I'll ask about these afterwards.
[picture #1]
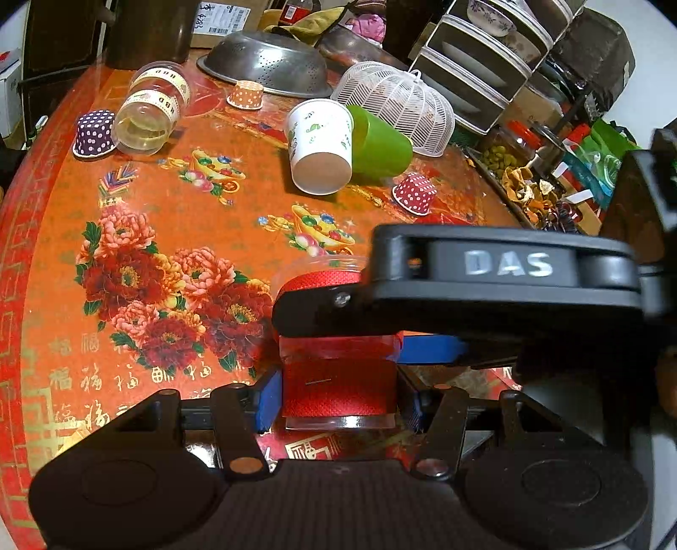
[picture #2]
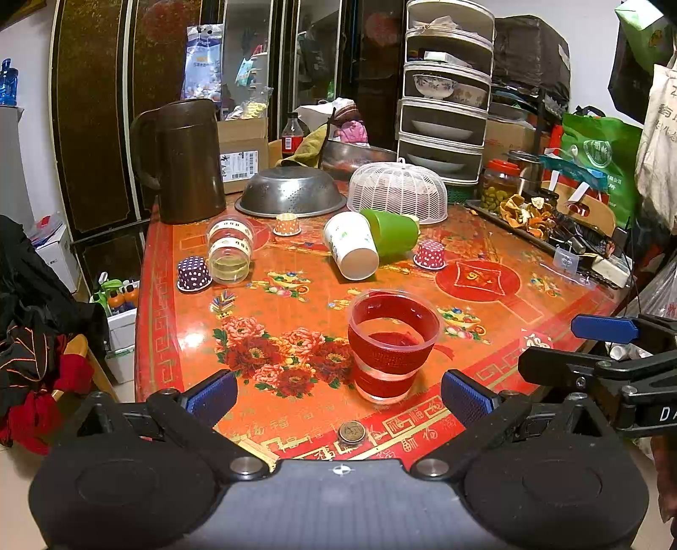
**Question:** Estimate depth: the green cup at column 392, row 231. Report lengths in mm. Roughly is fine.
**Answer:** Roughly 438 mm.

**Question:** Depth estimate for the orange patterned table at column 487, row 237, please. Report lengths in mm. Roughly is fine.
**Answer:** Roughly 593 mm.

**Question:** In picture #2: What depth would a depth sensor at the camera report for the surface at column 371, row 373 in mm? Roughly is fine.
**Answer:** Roughly 240 mm.

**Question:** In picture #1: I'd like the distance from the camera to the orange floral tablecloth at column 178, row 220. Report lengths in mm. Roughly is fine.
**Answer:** Roughly 207 mm.

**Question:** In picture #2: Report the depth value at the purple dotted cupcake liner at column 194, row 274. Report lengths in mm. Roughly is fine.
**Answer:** Roughly 375 mm.

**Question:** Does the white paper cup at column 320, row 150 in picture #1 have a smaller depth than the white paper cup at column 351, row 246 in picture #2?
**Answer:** Yes.

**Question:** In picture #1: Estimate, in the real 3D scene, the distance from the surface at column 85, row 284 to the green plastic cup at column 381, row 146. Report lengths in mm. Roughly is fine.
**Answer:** Roughly 287 mm.

